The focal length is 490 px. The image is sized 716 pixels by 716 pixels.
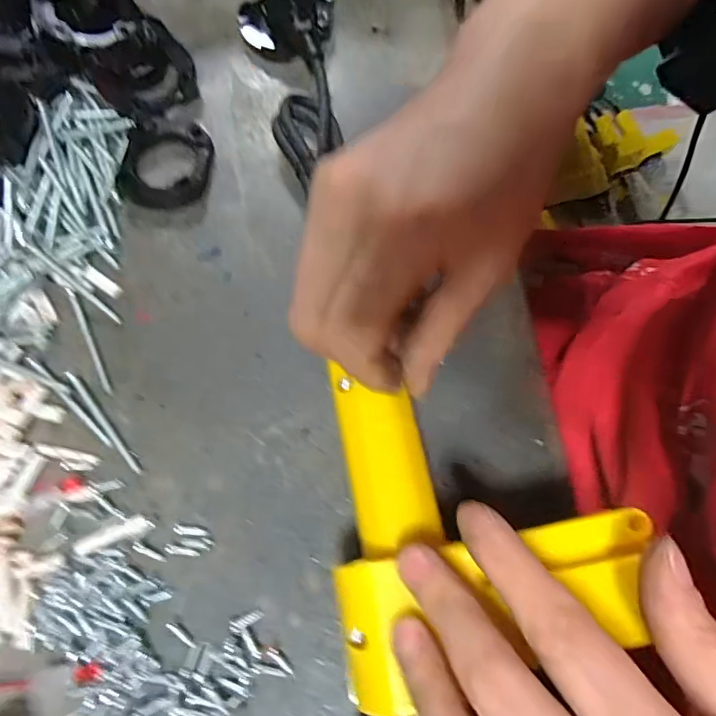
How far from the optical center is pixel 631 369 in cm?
33.4

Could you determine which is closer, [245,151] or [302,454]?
[302,454]

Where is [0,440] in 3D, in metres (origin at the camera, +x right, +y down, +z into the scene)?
(-0.169, 0.039, 0.227)

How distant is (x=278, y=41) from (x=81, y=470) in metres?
0.28

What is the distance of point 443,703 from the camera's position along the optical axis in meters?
0.13

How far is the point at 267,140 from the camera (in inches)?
11.62

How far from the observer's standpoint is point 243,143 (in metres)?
0.30

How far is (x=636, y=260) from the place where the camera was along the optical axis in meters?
0.45

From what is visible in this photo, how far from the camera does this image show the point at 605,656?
12.8 centimetres

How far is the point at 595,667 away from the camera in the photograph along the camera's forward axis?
0.414ft

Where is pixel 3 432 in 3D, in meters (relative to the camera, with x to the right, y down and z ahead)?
(-0.168, 0.035, 0.229)

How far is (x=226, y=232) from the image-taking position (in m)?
0.28

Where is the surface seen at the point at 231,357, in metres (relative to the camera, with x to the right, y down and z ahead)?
(-0.065, 0.000, 0.249)

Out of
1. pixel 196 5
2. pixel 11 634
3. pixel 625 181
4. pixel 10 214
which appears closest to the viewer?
pixel 11 634

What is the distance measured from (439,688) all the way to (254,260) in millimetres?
215

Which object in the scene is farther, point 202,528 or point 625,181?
point 625,181

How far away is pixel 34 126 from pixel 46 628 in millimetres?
267

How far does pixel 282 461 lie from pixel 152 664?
0.324ft

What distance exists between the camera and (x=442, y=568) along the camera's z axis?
0.16 meters

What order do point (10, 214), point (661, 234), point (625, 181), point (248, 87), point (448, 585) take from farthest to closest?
1. point (625, 181)
2. point (661, 234)
3. point (248, 87)
4. point (10, 214)
5. point (448, 585)

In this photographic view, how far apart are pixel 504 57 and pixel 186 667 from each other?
0.844 feet

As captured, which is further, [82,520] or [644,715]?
[82,520]

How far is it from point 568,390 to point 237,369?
0.27 m
